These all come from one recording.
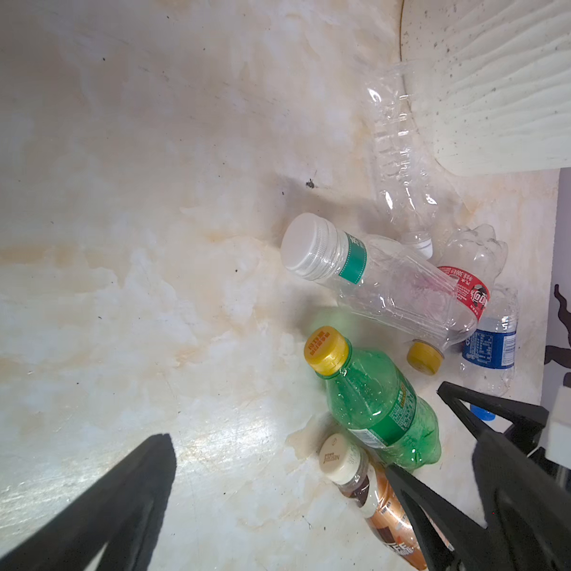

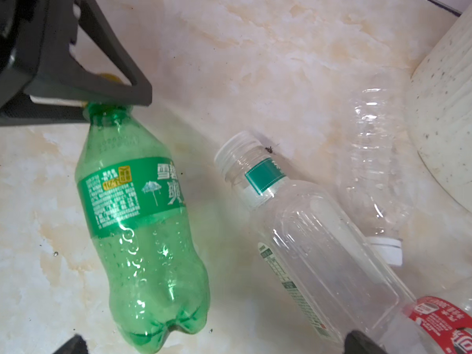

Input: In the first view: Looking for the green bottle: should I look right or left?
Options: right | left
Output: right
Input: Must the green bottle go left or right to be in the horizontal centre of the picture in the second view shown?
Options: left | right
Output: right
